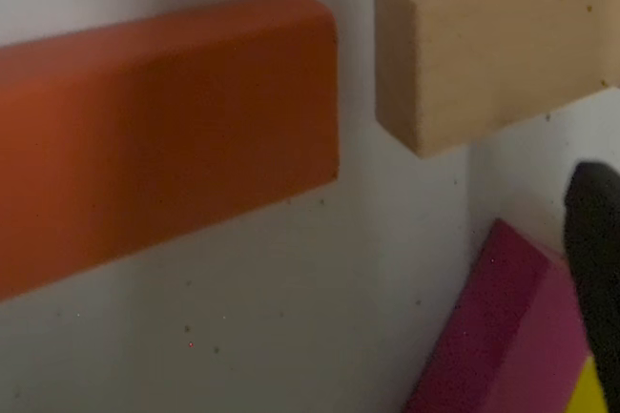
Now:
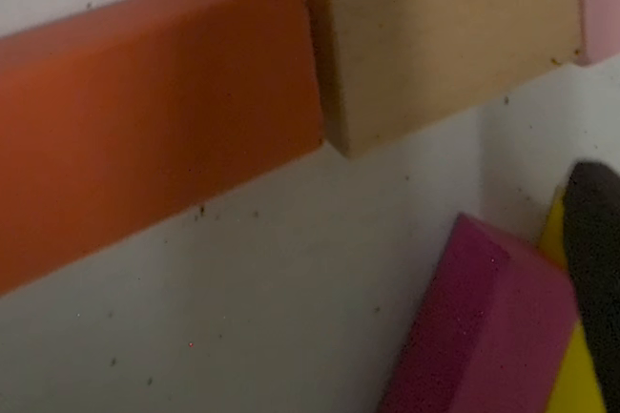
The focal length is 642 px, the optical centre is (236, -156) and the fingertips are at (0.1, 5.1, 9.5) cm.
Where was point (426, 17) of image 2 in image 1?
[498, 31]
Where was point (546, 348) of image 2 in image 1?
[567, 359]
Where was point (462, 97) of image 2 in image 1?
[522, 108]
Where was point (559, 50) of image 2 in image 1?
[608, 72]
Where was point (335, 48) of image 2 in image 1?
[417, 53]
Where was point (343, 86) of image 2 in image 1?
[422, 89]
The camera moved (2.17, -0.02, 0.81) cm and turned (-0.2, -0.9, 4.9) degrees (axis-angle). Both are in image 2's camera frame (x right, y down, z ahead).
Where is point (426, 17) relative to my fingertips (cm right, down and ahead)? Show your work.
In image 1: (498, 31)
Lens distortion: small
Without the rotation = (498, 31) rotated by (0.2, 0.9, -4.9) degrees = (525, 6)
Shift in x = 525 − 426 = 99 px
Pixels from centre = 525 − 236 = 289 px
Depth = (focal length × move right − pixels from centre × move ahead) ÷ shift = (642 × 2.17 − 289 × 0.81) ÷ 99 = (1393.14 − 234.09) ÷ 99 = 1159.05 ÷ 99 = 11.7 cm
Right of the camera ≈ 3.5 cm
Down from the camera ≈ 2.9 cm
Offset = (right, down, depth) − fingertips = (3.5, 2.9, 11.7) − (0.1, 5.1, 9.5) = (3.4, -2.2, 2.2) cm
If I closed now, would that point be between the fingertips? no
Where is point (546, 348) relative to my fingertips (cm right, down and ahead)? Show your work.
In image 1: (567, 359)
Lens distortion: small
Without the rotation = (567, 359) rotated by (0.2, 0.9, -4.9) degrees = (622, 329)
Shift in x = 622 − 546 = 76 px
Pixels from centre = 622 − 236 = 386 px
Depth = (focal length × move right − pixels from centre × move ahead) ÷ shift = (642 × 2.17 − 386 × 0.81) ÷ 76 = (1393.14 − 312.66) ÷ 76 = 1080.48 ÷ 76 = 14.2 cm
Right of the camera ≈ 6.8 cm
Down from the camera ≈ 10.4 cm
Offset = (right, down, depth) − fingertips = (6.8, 10.4, 14.2) − (0.1, 5.1, 9.5) = (6.7, 5.3, 4.7) cm
If I closed now, would that point be between the fingertips? no
